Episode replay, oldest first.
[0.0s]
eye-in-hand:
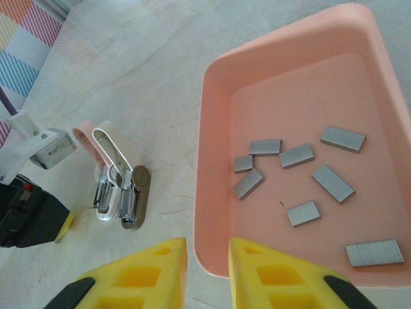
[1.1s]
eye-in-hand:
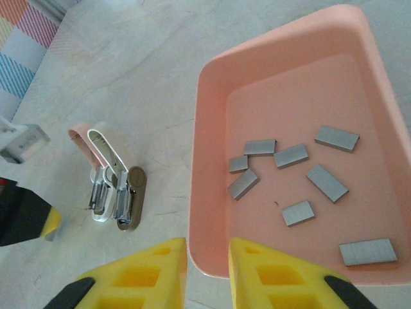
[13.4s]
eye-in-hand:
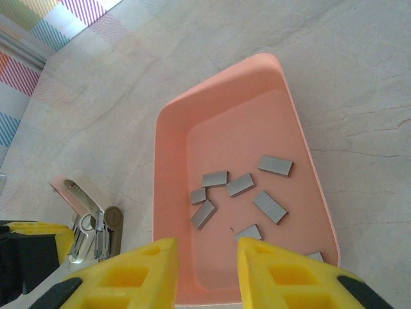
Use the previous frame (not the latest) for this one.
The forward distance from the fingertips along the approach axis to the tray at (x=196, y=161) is 0.105 m.
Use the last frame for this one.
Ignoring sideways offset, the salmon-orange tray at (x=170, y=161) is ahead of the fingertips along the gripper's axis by 0.152 m.
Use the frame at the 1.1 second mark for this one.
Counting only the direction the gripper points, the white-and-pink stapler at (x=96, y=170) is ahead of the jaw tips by 0.190 m.
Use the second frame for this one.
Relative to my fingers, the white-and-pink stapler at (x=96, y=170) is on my left.
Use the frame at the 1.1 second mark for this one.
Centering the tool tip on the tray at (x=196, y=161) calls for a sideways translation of 0.006 m left.
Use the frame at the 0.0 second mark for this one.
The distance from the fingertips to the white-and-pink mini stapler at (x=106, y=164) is 0.232 m.
